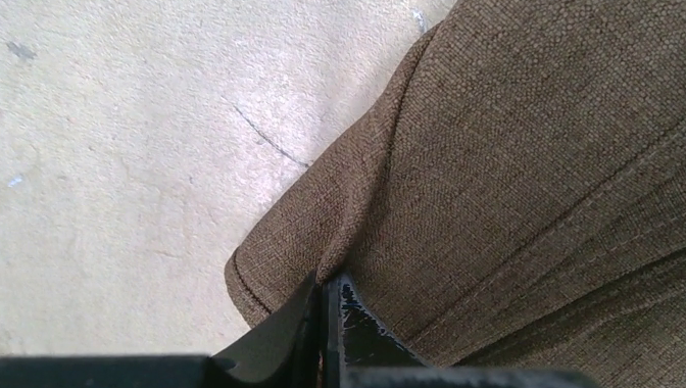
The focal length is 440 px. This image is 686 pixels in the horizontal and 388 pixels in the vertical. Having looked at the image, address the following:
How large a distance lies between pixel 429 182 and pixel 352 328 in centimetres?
5.3

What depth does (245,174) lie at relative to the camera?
0.153 metres

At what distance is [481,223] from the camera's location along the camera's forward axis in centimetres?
13.2

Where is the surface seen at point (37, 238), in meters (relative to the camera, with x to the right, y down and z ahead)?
(-0.129, 0.019, 0.186)

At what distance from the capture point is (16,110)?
0.164 m

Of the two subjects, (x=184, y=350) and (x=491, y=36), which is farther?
(x=184, y=350)

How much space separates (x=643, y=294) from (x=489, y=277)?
0.147 ft

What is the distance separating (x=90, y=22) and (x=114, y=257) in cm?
9.0

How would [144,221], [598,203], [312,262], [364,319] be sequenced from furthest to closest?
[144,221], [312,262], [598,203], [364,319]

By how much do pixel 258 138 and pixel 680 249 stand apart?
0.132 metres

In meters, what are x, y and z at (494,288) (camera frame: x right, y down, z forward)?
(0.048, 0.030, 0.138)

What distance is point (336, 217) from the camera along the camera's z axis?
0.449 ft

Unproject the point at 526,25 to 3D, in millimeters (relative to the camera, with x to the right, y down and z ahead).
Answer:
(46, -43, 110)

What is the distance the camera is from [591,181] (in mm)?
122

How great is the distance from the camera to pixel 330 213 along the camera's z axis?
13.7cm

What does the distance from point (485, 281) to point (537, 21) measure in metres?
0.077

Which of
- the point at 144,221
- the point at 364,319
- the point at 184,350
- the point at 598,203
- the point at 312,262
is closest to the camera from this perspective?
the point at 364,319

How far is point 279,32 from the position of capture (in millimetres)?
133

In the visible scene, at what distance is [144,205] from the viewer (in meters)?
0.168

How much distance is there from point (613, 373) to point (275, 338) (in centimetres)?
11.6

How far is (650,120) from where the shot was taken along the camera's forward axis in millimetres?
113

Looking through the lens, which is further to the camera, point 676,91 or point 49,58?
point 49,58

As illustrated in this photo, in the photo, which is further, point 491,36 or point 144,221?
point 144,221
